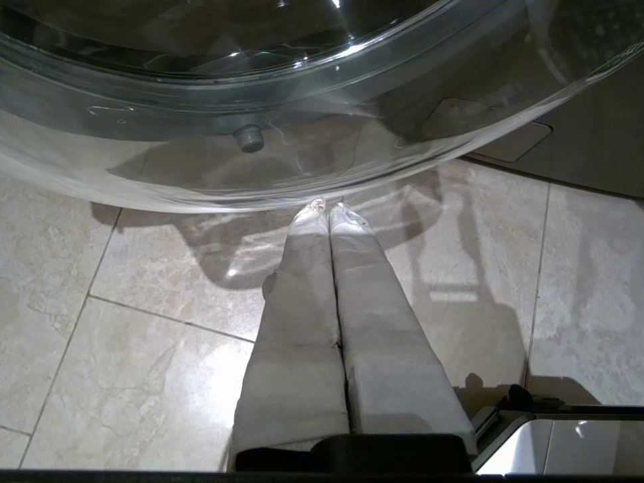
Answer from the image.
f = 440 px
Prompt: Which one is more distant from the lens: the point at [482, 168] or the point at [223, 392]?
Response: The point at [482, 168] is further.

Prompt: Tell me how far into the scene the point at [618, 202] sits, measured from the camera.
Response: Estimated at 788 millimeters.

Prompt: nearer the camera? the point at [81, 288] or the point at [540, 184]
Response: It's the point at [81, 288].

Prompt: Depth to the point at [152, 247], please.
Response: 677 millimeters.

